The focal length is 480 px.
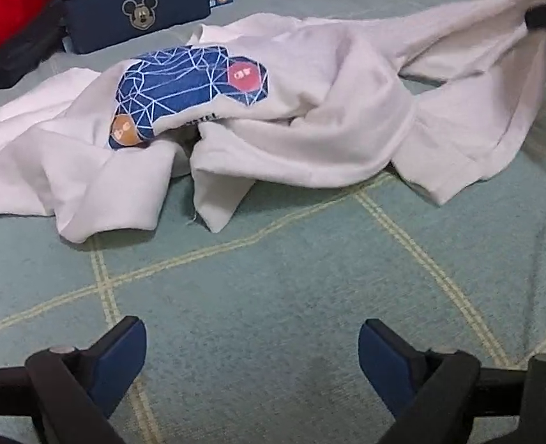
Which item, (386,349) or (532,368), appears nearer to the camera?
(532,368)

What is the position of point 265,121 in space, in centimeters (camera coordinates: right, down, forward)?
(-0.4, -5.7, 26.9)

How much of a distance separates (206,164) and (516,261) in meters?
0.18

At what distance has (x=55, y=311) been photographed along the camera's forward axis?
0.24m

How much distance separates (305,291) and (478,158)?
157mm

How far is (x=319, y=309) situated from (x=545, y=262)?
0.14 meters

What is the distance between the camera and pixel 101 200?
10.03 inches

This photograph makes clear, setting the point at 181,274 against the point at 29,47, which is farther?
the point at 29,47

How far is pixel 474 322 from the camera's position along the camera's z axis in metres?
0.22

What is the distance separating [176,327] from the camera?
22.7 cm

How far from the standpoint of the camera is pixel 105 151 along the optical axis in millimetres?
271

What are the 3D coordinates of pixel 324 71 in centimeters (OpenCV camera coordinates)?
(3.2, -9.2, 28.0)

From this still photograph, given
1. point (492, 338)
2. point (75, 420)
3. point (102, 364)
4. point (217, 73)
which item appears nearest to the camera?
point (75, 420)

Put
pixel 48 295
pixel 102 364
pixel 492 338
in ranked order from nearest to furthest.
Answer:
pixel 102 364 < pixel 492 338 < pixel 48 295

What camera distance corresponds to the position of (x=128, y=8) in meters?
0.56

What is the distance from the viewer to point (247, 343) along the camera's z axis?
0.22 metres

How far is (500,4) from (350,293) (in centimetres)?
24.8

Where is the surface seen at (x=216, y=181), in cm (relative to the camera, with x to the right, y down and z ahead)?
(-3.1, -2.3, 26.5)

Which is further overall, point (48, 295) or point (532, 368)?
point (48, 295)

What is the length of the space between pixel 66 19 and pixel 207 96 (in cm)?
40.9

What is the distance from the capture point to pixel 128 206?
10.12 inches

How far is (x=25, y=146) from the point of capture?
0.28 metres

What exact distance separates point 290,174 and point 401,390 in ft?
0.54
